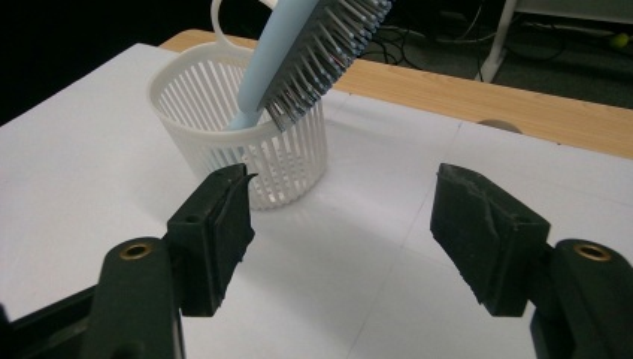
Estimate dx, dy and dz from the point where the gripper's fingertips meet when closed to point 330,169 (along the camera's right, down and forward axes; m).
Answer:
(0.004, -0.015, 0.178)

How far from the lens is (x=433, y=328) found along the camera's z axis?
0.20 m

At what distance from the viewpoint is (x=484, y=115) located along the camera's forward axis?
0.34m

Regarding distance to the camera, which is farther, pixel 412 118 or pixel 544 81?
pixel 544 81

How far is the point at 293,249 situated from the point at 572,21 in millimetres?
2025

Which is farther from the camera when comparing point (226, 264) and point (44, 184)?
point (44, 184)

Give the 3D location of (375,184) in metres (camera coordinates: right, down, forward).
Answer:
(0.050, 0.005, 0.273)

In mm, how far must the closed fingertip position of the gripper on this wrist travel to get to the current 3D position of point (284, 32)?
78

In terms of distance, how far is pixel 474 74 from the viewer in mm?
1478

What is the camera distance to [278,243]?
248 millimetres

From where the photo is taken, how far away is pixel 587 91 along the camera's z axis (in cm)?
134.7

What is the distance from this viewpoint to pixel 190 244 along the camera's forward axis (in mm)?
71

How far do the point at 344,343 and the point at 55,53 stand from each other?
117.5cm

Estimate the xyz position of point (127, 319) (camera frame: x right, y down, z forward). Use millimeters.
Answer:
(-29, 22, 50)

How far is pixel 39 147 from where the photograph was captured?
37.8 cm

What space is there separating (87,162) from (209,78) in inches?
6.85

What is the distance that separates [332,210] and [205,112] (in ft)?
0.50

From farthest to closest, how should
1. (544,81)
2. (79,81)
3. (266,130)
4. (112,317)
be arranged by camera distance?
1. (544,81)
2. (79,81)
3. (266,130)
4. (112,317)

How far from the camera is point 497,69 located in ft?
4.94

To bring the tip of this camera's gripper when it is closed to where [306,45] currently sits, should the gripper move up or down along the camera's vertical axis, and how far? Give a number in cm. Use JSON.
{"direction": "up", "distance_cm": 6.7}

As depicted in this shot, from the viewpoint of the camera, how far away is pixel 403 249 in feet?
0.76

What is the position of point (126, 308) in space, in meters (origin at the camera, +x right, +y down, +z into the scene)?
(-0.031, 0.021, 0.052)

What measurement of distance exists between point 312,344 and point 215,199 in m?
0.15

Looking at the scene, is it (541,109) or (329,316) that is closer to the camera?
(329,316)

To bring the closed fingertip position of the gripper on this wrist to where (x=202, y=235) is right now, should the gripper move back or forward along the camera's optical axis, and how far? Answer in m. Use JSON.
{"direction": "back", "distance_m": 0.042}

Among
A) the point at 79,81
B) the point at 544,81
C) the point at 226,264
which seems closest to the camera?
the point at 226,264

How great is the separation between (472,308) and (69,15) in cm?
125.0
